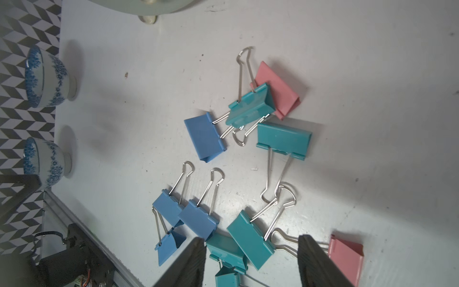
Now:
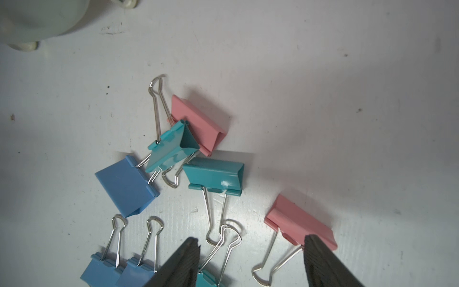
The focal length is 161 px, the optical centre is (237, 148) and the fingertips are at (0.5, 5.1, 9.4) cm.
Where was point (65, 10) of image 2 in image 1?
out of view
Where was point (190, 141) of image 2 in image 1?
[270, 102]
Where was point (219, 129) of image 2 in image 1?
[297, 96]
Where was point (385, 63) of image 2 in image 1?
out of view
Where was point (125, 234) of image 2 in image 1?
[191, 179]
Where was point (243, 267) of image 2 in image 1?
[291, 228]
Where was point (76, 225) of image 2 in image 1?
[154, 164]
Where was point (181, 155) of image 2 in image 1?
[251, 117]
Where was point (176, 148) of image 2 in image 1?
[252, 108]
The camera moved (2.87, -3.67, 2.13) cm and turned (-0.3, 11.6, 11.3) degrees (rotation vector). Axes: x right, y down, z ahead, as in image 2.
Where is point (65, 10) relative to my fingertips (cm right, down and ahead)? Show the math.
In image 1: out of view, so can't triangulate
Estimated depth ≈ 13.4 cm
Right of the camera ≈ -14.4 cm
Down from the camera ≈ -10.8 cm
Offset = (right, down, depth) - fingertips = (-14.4, -10.8, 13.4) - (0.5, 5.1, 9.4) = (-14.9, -15.9, 4.0) cm
Between the fingers? no
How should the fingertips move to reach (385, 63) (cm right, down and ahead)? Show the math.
In image 1: out of view, so can't triangulate
Estimated depth ≈ 11.0 cm
Right of the camera ≈ 10.1 cm
Down from the camera ≈ -5.5 cm
Offset = (right, down, depth) - fingertips = (10.1, -5.5, 11.0) - (0.5, 5.1, 9.4) = (9.6, -10.6, 1.6) cm
Between the fingers? no
